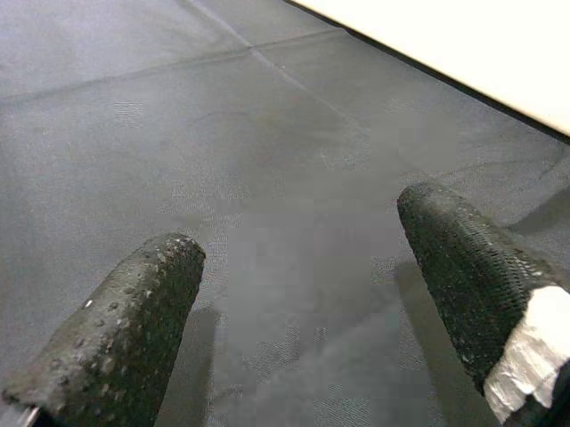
Query: How far does the camera sit from the point at column 198, row 402? Roughly is fine. Spell it out.
Result: eleven centimetres
Query: Next: the point at column 149, row 215 or the point at column 313, row 84, which is closer to the camera?
Result: the point at column 149, row 215
Query: Which is nearest the camera out of the point at column 533, row 80 and the point at column 272, row 320?
Result: the point at column 272, row 320
Query: Could you work out the distance between the point at column 149, row 215 and the point at column 198, row 402? Roughly is fine. Spell it out.
Result: eight centimetres
Query: Estimate the distance from the camera to the point at column 99, row 306. Roughly is fine. Spell it out.
Result: six centimetres
